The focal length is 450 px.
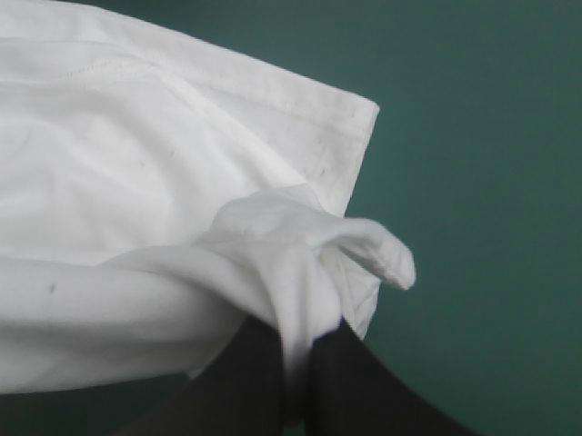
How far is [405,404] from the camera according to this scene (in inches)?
2.65

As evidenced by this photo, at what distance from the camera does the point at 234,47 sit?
0.250 meters

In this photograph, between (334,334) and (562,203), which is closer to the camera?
(334,334)

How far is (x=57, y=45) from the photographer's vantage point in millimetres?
231

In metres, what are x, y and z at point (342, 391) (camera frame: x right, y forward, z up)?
(0.008, 0.071, -0.031)

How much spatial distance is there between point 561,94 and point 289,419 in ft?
0.780

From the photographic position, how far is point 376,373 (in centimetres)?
7.7

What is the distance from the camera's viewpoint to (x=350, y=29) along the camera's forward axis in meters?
0.253

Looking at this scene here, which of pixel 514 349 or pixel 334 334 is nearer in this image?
pixel 334 334

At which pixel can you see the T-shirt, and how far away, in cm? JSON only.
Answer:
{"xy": [137, 153], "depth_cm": 22.7}

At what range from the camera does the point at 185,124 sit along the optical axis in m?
0.230

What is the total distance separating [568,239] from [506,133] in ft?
0.215

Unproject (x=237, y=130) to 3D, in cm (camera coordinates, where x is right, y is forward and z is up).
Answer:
(-2.8, 23.8, 3.5)

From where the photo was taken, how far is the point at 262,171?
232mm

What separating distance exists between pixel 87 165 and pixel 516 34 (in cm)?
24.0

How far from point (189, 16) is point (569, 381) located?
0.920 feet

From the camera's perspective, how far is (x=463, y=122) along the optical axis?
0.815 ft
